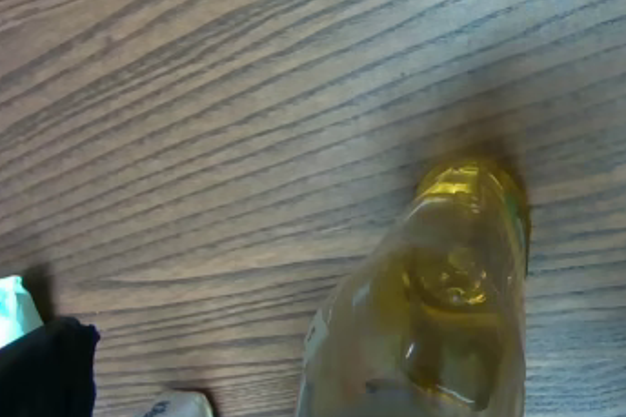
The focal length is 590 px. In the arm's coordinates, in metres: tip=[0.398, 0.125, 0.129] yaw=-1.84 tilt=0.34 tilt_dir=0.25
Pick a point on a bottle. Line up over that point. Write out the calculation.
Bottle: at (446, 303)
Going straight down, the gripper lands at: (402, 351)
Gap right in the image ≈ 0.006 m
Gap up in the image ≈ 0.003 m
Image right, in the arm's axes = (cos(yaw), sin(yaw)) = (cos(-1.84), sin(-1.84)) = (-0.266, -0.964)
Image up, in the arm's axes = (-sin(yaw), cos(yaw)) = (0.964, -0.266)
Move = gap right × image right + gap up × image up = 0.006 × (-0.266, -0.964) + 0.003 × (0.964, -0.266) = (0.001, -0.007) m
New position = tip + move = (0.398, 0.125) + (0.001, -0.007) = (0.399, 0.118) m
Length of the move = √(0.001² + (-0.007)²) = 0.007 m
Lined up before the move (within 0.02 m)? 0.007 < 0.02, so yes
